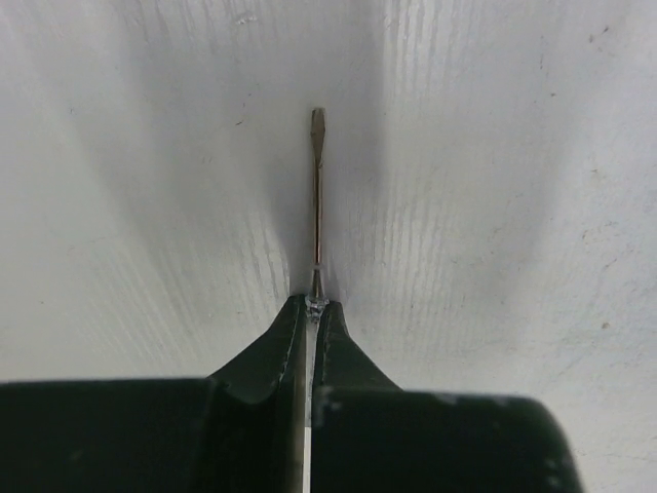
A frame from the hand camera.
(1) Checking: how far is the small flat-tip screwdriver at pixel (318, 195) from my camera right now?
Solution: 12.1 cm
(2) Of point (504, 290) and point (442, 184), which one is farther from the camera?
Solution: Point (504, 290)
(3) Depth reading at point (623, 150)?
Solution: 11.3 cm
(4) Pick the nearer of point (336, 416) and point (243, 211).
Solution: Point (336, 416)
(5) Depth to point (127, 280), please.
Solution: 14.5 cm
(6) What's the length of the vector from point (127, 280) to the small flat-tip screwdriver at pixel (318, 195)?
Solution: 7.8 cm
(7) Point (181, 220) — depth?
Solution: 12.8 cm
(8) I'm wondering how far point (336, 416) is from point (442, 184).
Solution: 10.0 cm
